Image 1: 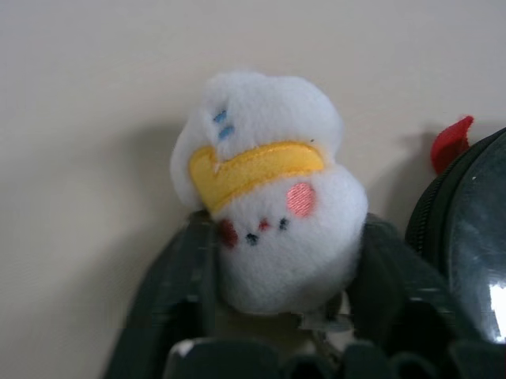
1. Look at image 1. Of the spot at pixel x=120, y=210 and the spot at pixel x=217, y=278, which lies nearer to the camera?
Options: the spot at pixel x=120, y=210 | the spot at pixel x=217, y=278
the spot at pixel x=217, y=278
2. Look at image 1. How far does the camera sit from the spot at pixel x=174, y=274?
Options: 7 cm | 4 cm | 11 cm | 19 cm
7 cm
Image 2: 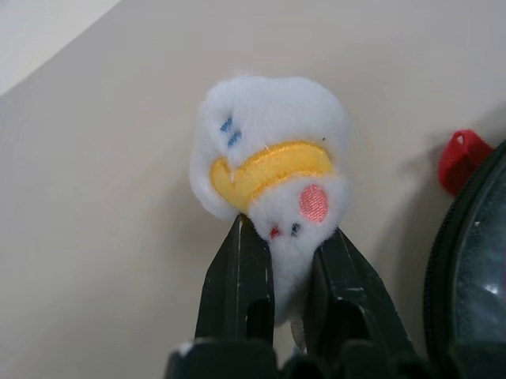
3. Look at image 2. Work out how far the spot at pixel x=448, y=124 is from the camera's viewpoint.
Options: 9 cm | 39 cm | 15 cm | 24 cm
15 cm
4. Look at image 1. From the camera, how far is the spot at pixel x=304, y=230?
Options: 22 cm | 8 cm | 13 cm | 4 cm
8 cm
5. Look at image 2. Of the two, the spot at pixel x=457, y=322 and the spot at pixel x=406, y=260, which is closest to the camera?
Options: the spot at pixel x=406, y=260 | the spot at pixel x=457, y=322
the spot at pixel x=457, y=322
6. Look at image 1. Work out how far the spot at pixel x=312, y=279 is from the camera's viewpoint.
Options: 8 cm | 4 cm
8 cm
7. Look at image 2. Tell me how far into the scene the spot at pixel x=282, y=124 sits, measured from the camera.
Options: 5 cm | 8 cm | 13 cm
8 cm
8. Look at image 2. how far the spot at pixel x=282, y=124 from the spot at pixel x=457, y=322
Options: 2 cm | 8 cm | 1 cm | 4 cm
8 cm
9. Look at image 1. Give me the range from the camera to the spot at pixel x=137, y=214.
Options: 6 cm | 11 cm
11 cm
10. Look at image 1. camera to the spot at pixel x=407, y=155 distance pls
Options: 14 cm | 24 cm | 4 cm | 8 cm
14 cm
